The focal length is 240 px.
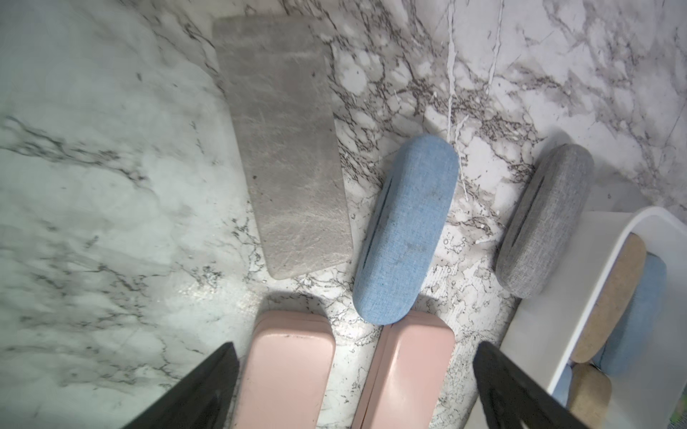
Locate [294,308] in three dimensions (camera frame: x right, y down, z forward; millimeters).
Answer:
(-49, 75, 213)

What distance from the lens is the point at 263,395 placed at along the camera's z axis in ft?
0.61

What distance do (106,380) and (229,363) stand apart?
17.6cm

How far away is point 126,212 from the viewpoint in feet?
0.55

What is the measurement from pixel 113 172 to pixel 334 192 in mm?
150

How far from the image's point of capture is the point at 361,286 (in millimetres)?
197

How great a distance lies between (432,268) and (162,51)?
275 mm

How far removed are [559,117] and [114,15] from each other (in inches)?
15.60

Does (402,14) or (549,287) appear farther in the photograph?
(549,287)

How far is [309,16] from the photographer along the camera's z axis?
0.597ft

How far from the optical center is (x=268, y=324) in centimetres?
18.6

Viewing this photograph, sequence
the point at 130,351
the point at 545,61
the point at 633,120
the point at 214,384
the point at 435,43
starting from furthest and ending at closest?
the point at 633,120 > the point at 545,61 > the point at 435,43 > the point at 130,351 > the point at 214,384

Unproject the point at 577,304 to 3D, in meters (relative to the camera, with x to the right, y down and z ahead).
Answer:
(0.208, 0.074, 0.219)

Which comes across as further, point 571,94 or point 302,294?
point 571,94

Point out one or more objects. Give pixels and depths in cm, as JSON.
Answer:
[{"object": "flat grey case", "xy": [287, 148], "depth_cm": 16.1}]

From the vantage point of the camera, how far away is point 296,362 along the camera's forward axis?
189mm

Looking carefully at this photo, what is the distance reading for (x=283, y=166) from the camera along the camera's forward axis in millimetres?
162

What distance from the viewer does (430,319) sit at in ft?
0.77
